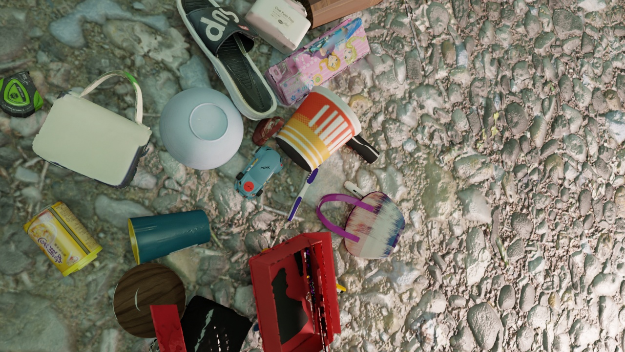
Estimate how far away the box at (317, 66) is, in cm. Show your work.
Opposite edges: (274, 90), (365, 31)
True size parallel to the image plane ≈ 21.4 cm
Size in the image = √((365 - 274)² + (90 - 31)²) = 108 px
Focal length ≈ 450 px
Depth = focal length · true size / size in the image = 450 · 21.4 / 108 = 89.2 cm
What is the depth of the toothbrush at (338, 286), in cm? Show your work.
Opposite edges: (263, 248), (345, 291)
True size parallel to the image plane ≈ 17.8 cm
Size in the image = √((345 - 263)² + (291 - 248)²) = 93 px
Depth = focal length · true size / size in the image = 450 · 17.8 / 93 = 86.1 cm
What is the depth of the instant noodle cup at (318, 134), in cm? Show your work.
Opposite edges: (345, 103), (290, 158)
True size parallel to the image plane ≈ 14.7 cm
Size in the image = √((345 - 290)² + (158 - 103)²) = 78 px
Depth = focal length · true size / size in the image = 450 · 14.7 / 78 = 84.8 cm
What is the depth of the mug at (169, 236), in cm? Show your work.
Opposite edges: (130, 242), (210, 226)
True size parallel to the image plane ≈ 13.6 cm
Size in the image = √((210 - 130)² + (242 - 226)²) = 82 px
Depth = focal length · true size / size in the image = 450 · 13.6 / 82 = 74.6 cm
